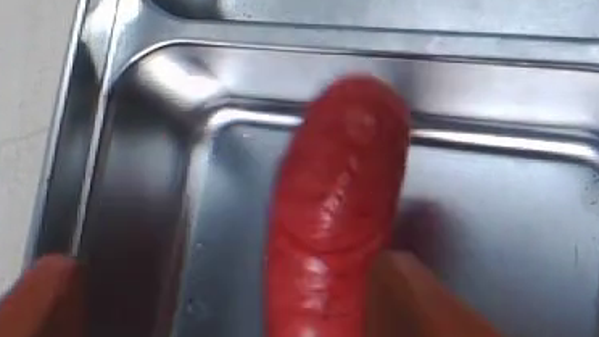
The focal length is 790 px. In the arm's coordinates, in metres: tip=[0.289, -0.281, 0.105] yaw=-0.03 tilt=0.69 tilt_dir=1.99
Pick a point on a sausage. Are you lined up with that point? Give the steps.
Sausage: at (334, 265)
Where the gripper would land if lowered straight down: (311, 314)
Gap right in the image ≈ 0.006 m
Gap up in the image ≈ 0.010 m
Image right, in the arm's axes = (cos(yaw), sin(yaw)) = (cos(-0.03), sin(-0.03)) = (1.000, -0.030)
Image up, in the arm's axes = (-sin(yaw), cos(yaw)) = (0.030, 1.000)
Move = gap right × image right + gap up × image up = 0.006 × (1.000, -0.030) + 0.010 × (0.030, 1.000) = (0.006, 0.010) m
New position = tip + move = (0.289, -0.281) + (0.006, 0.010) = (0.295, -0.271) m
Length of the move = √(0.006² + 0.010²) = 0.012 m
Lined up (within 0.02 m)? 0.012 < 0.02, so yes
